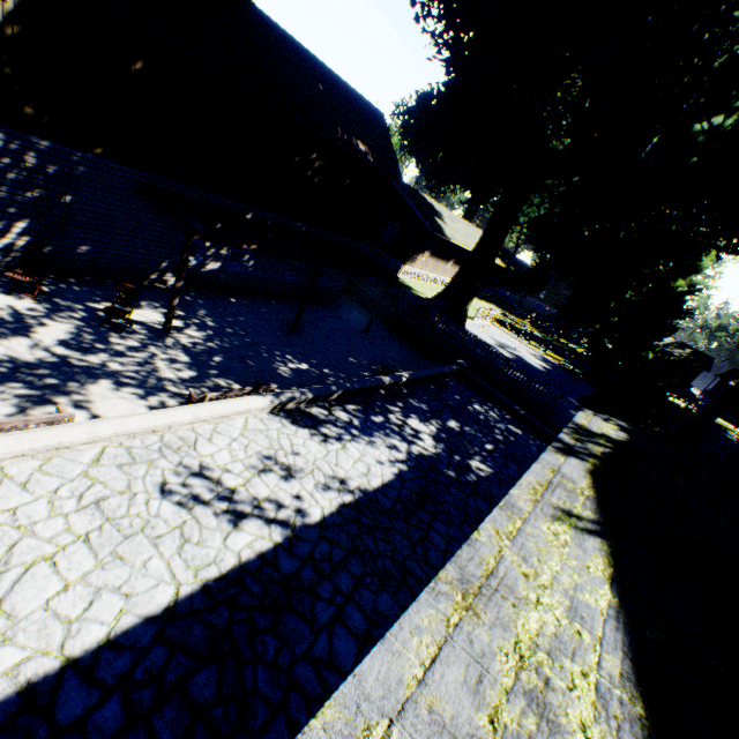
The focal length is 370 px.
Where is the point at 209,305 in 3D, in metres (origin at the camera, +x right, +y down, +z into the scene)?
(-5.82, -2.33, 13.44)

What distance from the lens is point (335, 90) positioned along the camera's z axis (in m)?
15.2

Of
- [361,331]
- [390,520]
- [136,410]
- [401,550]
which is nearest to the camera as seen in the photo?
[401,550]

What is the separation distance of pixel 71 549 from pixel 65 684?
1390mm

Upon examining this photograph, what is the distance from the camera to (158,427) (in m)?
6.17

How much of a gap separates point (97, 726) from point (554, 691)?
12.8ft

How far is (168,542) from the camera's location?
4.86m

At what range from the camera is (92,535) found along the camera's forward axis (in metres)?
4.54

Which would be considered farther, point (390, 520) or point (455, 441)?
point (455, 441)

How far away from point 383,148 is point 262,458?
639 inches

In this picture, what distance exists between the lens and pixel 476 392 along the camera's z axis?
15312mm

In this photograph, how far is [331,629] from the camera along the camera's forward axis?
191 inches

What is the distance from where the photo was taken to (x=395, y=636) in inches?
79.7

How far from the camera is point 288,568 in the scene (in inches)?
208

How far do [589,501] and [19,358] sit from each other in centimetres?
1042

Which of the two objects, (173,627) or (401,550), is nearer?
(173,627)

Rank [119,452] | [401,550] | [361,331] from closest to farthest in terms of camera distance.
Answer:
1. [119,452]
2. [401,550]
3. [361,331]

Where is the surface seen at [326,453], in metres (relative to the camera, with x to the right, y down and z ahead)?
(-0.91, 1.77, 7.79)

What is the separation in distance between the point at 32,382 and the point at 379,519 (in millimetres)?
7251

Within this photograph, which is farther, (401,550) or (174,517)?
(401,550)

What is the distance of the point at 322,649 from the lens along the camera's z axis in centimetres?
460

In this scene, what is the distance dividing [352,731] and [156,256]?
1401cm

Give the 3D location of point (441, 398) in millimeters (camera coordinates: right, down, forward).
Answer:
(2548, 1040, 13047)
